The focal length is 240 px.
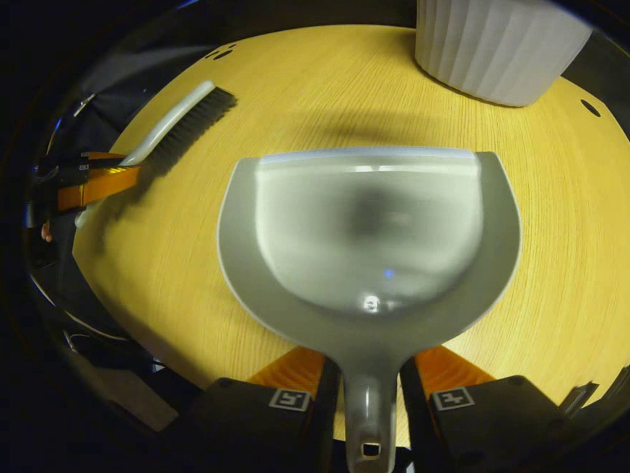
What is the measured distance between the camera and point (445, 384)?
0.228ft

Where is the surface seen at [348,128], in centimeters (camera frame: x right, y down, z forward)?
(2.6, -11.6, 19.5)

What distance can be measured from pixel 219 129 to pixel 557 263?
1.286ft

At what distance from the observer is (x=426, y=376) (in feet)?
0.262

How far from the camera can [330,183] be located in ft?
0.548

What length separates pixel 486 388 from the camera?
0.168 feet

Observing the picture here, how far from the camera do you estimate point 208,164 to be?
8.83 inches

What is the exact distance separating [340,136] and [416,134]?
0.070 m

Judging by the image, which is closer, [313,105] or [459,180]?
[459,180]

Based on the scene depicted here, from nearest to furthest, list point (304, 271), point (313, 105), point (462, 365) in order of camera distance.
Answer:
point (462, 365), point (304, 271), point (313, 105)

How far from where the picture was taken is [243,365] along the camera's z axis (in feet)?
0.527

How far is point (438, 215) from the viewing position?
0.470 feet

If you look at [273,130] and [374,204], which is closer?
[374,204]

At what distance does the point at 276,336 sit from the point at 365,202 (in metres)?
0.132

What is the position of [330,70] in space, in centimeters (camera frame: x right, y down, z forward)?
(0.3, -25.2, 23.5)

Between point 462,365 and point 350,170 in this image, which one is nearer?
point 462,365

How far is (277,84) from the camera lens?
0.810 ft

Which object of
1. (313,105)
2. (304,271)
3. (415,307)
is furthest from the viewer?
(313,105)

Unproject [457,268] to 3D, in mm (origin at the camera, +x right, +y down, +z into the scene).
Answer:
(95, 25, 132)

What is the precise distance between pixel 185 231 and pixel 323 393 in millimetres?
201

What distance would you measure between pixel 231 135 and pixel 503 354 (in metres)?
0.356

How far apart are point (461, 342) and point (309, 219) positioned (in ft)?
0.499

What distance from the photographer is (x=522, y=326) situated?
0.361ft
